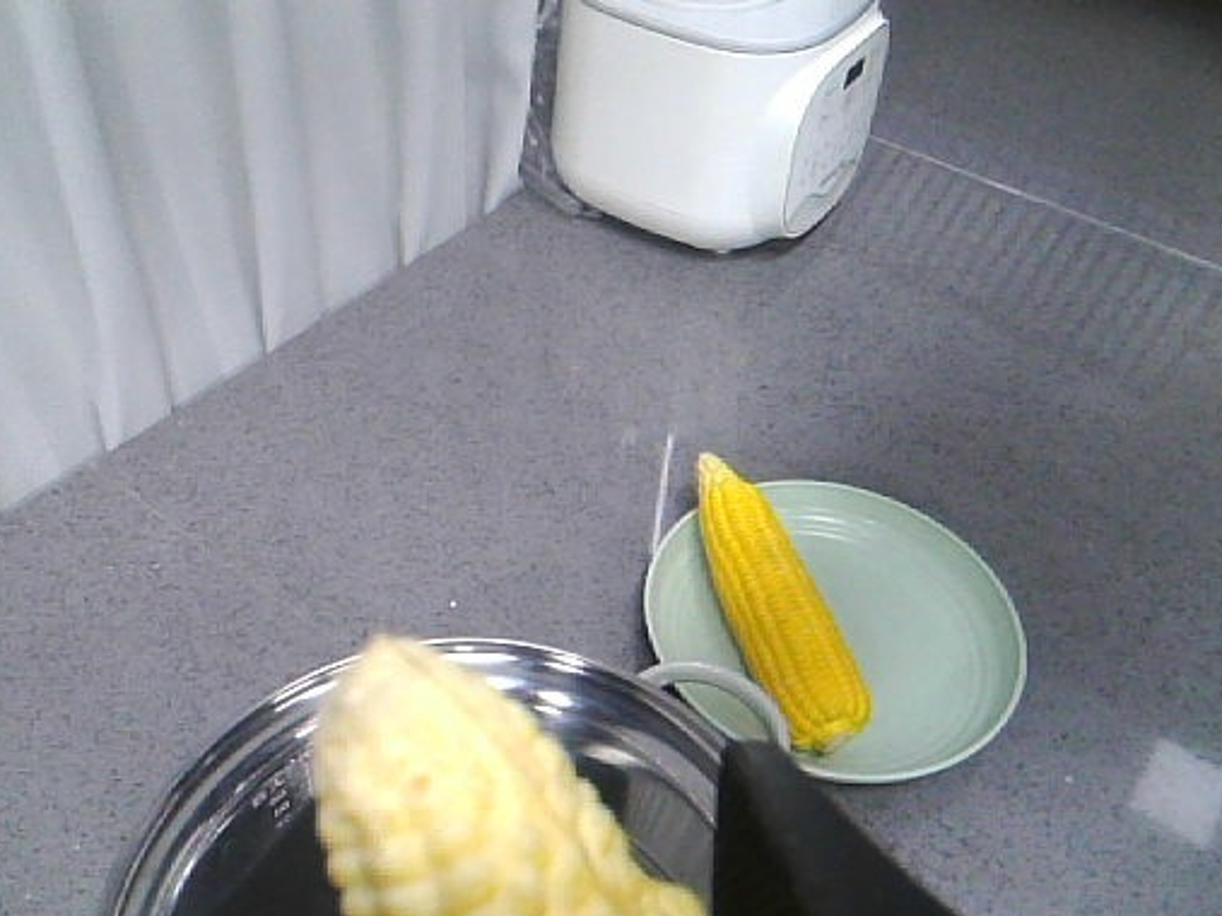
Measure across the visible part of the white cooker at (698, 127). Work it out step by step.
Physical size ≈ 24.0 cm
Edge pixels: (548, 127), (871, 127)
Apparent size = 871 − 548 = 323 px
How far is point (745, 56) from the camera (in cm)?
76.5
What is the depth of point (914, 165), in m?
0.994
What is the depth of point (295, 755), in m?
0.440
